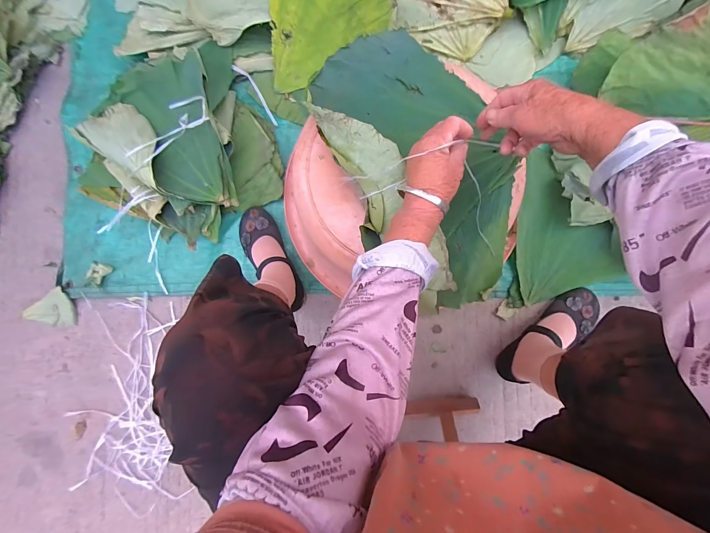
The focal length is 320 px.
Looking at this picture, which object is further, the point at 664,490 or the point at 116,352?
the point at 116,352

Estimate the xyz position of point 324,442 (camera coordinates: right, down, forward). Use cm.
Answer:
(-2.1, 12.0, 21.6)

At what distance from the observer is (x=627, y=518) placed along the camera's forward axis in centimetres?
17.6

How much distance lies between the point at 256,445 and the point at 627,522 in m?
0.223

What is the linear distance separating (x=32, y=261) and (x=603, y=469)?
1.056 meters

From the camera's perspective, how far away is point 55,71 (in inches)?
28.81

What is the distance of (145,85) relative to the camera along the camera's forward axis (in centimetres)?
64.7

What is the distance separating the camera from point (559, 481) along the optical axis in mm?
213

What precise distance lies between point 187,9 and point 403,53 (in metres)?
0.511

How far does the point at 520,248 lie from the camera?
62.2cm

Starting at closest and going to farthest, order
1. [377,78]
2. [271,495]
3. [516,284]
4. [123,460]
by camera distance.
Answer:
[271,495] < [377,78] < [516,284] < [123,460]

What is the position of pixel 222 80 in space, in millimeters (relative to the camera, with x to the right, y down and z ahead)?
(-284, -398, 679)

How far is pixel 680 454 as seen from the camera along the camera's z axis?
0.228 metres

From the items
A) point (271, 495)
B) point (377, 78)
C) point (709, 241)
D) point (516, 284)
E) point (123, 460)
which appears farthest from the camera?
point (123, 460)

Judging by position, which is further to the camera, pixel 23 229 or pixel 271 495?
pixel 23 229

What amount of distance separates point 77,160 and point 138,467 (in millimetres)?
705

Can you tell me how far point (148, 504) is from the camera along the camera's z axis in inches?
28.33

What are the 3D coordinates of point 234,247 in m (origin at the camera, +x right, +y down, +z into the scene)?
(-0.258, -0.042, 0.679)

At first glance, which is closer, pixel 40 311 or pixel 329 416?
pixel 329 416

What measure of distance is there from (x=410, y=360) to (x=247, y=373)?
0.504 feet

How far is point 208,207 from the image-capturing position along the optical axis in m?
0.662

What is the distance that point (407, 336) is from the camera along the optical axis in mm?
309

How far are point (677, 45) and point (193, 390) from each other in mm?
823
